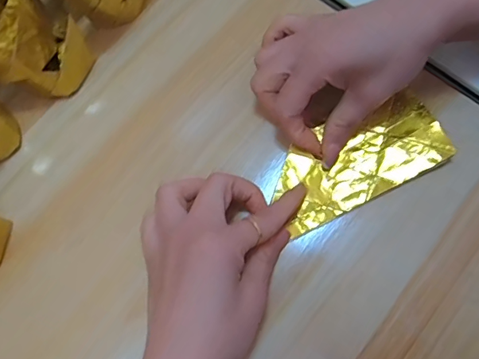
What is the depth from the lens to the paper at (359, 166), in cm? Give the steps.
Opposite edges: (272, 200), (435, 118)
Real span across the view ≈ 12.3 cm
Span in pixels = √((435 - 272)² + (200 - 118)²) = 182 px
Focal length ≈ 440 px
Depth = focal length · real span / span in pixels = 440 · 12.3 / 182 = 29.7 cm
